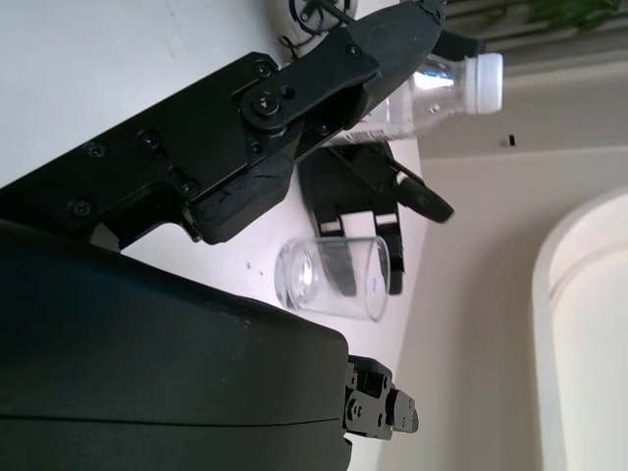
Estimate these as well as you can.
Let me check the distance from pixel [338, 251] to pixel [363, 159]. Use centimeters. Straight line: 8.0 centimeters.
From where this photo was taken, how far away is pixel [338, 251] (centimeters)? The depth is 33.0 centimeters.
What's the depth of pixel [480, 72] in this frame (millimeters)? The camera is 211 millimeters from pixel [480, 72].
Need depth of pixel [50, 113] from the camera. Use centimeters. Estimated at 16.0 centimeters.
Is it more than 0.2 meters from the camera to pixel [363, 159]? yes
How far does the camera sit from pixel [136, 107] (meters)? The depth is 0.197 meters.
